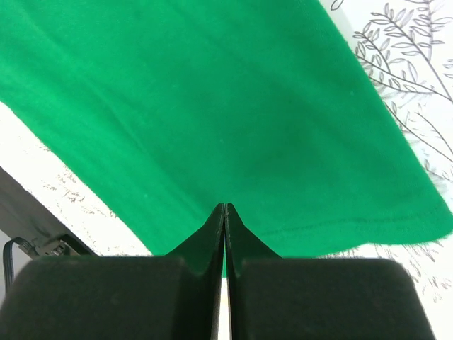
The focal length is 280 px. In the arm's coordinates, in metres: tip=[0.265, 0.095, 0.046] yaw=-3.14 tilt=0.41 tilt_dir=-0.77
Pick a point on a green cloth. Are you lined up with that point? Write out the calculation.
Green cloth: at (182, 106)
Spot straight below the gripper: (240, 175)
Error right in the picture ≈ -0.035 m
Error up in the picture ≈ 0.042 m
Picture right, in the arm's axes = (cos(yaw), sin(yaw)) = (cos(-3.14), sin(-3.14)) = (-1.000, -0.002)
Picture up, in the arm's axes = (-sin(yaw), cos(yaw)) = (0.002, -1.000)
Move = error right × picture right + error up × picture up = -0.035 × (-1.000, -0.002) + 0.042 × (0.002, -1.000) = (0.035, -0.042) m
Goal = tip + move = (0.265, 0.095) + (0.035, -0.042) = (0.300, 0.053) m
Distance to move = √(0.035² + (-0.042)²) = 0.055 m
Lined up (within 0.02 m)? 0.055 ≥ 0.02, so no
